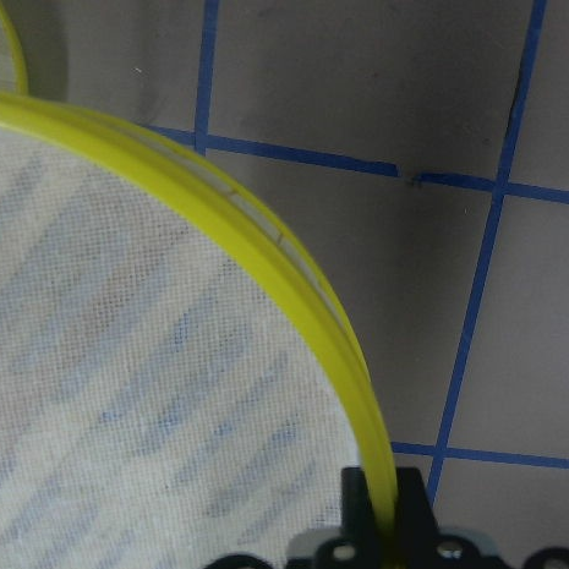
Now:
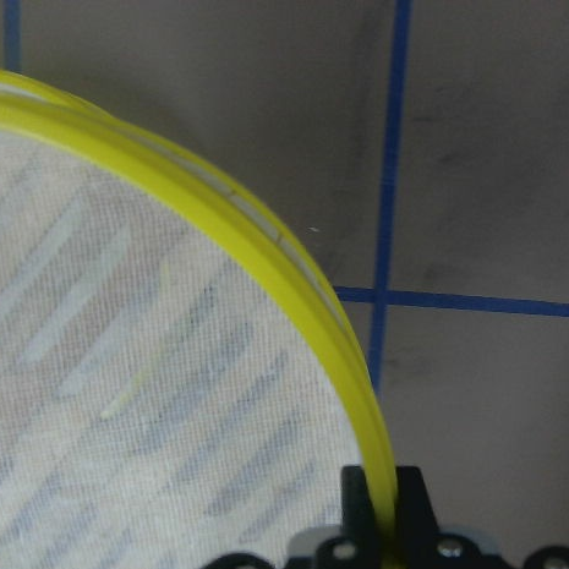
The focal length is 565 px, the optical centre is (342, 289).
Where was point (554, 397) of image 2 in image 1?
[360, 248]
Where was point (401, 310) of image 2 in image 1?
[219, 154]
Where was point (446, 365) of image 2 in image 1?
hidden
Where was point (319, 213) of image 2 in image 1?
[144, 54]
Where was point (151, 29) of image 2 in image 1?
out of view
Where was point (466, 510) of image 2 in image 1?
hidden
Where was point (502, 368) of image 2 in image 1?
[312, 218]
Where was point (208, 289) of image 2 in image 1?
moved
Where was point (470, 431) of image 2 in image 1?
hidden
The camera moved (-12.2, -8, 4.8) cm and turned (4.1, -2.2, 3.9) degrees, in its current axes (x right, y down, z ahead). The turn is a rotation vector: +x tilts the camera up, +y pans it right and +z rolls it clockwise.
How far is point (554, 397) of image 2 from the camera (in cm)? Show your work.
Match in image 1: (360, 248)
Lens distortion: small
Corrected for the turn = (360, 248) rotated by (-4.1, 2.2, -3.9) degrees = (380, 287)
Shift in x = 380 - 554 = -174 px
Pixels from centre = 380 - 342 = 38 px
Depth = (focal length × move right - pixels from centre × move ahead) / shift = (565 × (-12.2) - 38 × 4.8) / (-174) = (-6893 - 182.4) / (-174) = -7075.4 / (-174) = 40.7 cm
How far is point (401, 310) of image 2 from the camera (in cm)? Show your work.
Match in image 1: (219, 154)
Lens distortion: small
Corrected for the turn = (219, 154) rotated by (-4.1, 2.2, -3.9) degrees = (236, 205)
Shift in x = 236 - 401 = -165 px
Pixels from centre = 236 - 342 = -106 px
Depth = (focal length × move right - pixels from centre × move ahead) / shift = (565 × (-12.2) - (-106) × 4.8) / (-165) = (-6893 - (-508.8)) / (-165) = -6384.2 / (-165) = 38.7 cm
